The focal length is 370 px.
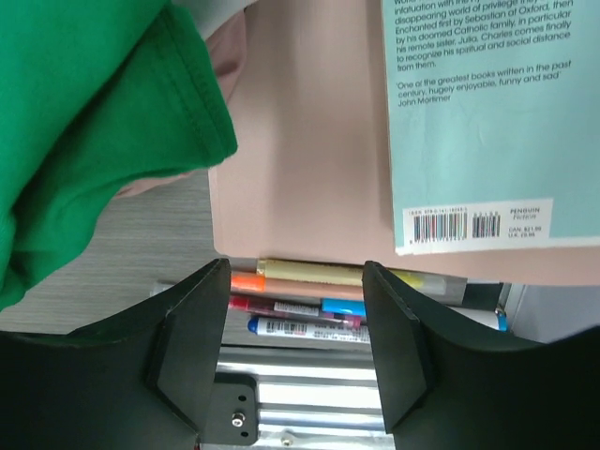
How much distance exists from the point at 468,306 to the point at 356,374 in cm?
9.6

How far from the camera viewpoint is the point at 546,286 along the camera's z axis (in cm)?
24.0

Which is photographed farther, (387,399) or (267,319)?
(267,319)

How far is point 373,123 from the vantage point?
196mm

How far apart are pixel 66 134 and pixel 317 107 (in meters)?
0.127

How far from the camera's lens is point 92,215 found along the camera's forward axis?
12.0cm

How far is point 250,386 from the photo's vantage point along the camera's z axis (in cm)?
27.8

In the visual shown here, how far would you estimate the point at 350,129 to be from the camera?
199 mm

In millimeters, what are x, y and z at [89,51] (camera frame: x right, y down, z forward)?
(-47, -38, 80)

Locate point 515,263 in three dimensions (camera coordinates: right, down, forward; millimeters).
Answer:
(124, 23, 211)

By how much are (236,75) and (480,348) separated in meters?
0.165

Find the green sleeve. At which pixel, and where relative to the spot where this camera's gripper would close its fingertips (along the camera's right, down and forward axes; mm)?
(85, 123), offset (-55, -45, -52)

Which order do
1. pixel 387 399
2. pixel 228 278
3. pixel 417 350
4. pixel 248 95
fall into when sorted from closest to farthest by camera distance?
pixel 417 350 → pixel 387 399 → pixel 228 278 → pixel 248 95

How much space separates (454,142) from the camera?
168 mm

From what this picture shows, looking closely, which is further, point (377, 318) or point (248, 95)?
point (248, 95)

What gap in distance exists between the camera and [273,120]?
0.200 meters

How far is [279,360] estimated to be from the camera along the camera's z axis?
0.275m

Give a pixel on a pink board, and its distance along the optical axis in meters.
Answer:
(300, 141), 0.203 meters

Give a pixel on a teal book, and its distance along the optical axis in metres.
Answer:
(478, 112), 0.161 metres

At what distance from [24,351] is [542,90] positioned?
18.8 centimetres
